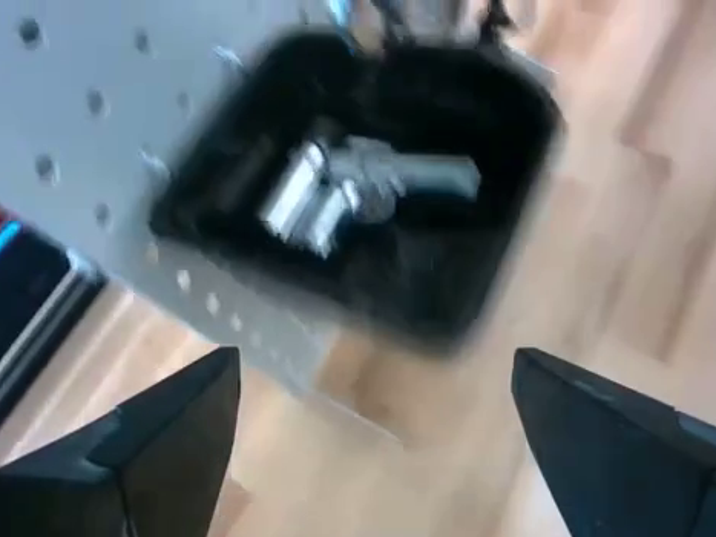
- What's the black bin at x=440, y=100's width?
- 11.5 centimetres
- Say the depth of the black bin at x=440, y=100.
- 18.0 centimetres
